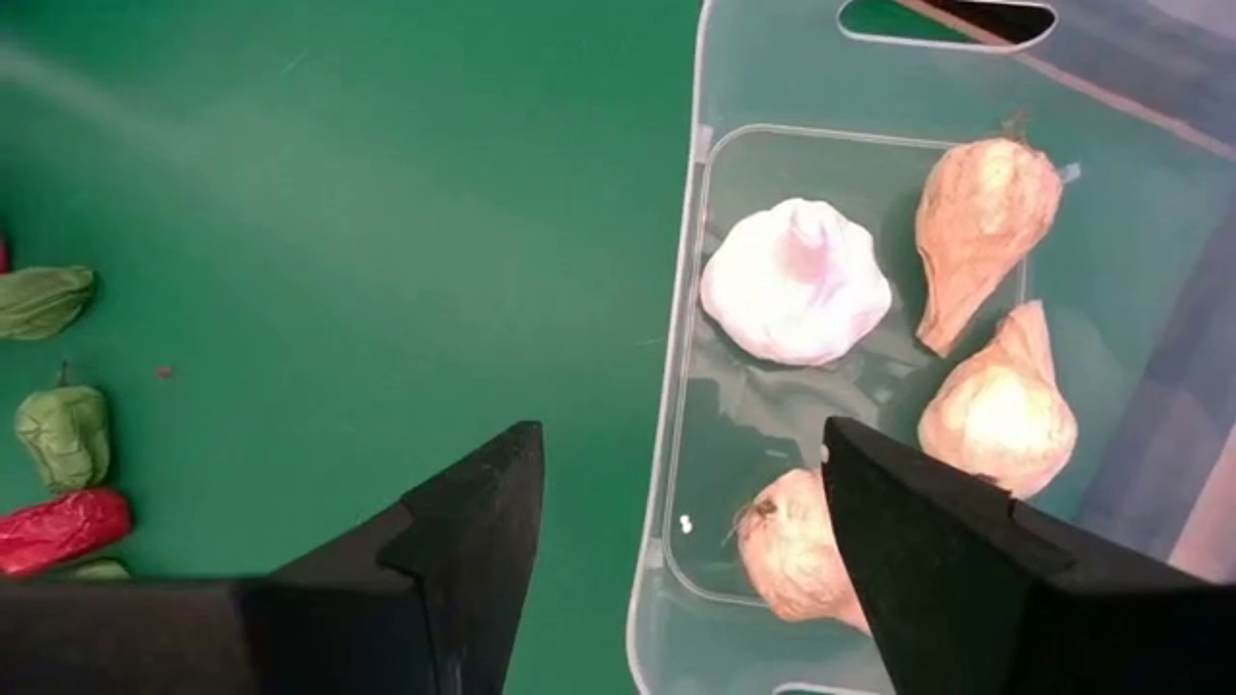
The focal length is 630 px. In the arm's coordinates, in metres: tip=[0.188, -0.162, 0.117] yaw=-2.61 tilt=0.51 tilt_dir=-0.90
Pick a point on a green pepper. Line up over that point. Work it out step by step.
Green pepper: pixel (62, 414)
Spot straight below the gripper: (671, 445)
Error right in the image ≈ -0.213 m
Error up in the image ≈ 0.010 m
Image right, in the arm's axes = (cos(yaw), sin(yaw)) = (cos(-2.61), sin(-2.61)) = (-0.862, -0.507)
Image up, in the arm's axes = (-sin(yaw), cos(yaw)) = (0.507, -0.862)
Move = error right * image right + error up * image up = -0.213 * (-0.862, -0.507) + 0.010 * (0.507, -0.862) = (0.189, 0.099) m
New position = tip + move = (0.188, -0.162) + (0.189, 0.099) = (0.377, -0.063) m
Distance to move = sqrt(0.189^2 + 0.099^2) = 0.213 m
Lined up to begin with (within 0.02 m)? 0.213 >= 0.02, so no
